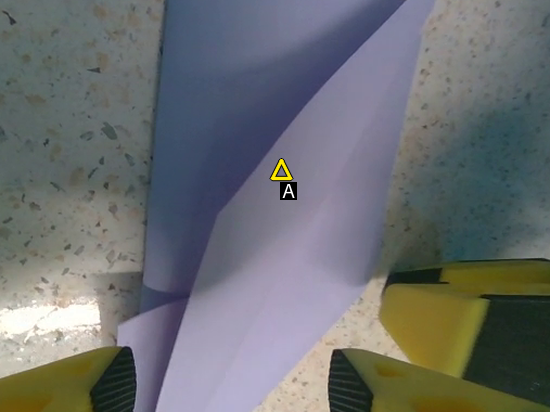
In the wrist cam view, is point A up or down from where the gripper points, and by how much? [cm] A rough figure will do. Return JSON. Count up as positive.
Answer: {"up_cm": 2}
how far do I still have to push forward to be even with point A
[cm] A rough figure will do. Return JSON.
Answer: {"estimate_cm": 7}
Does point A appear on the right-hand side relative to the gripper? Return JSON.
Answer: {"estimate": true}
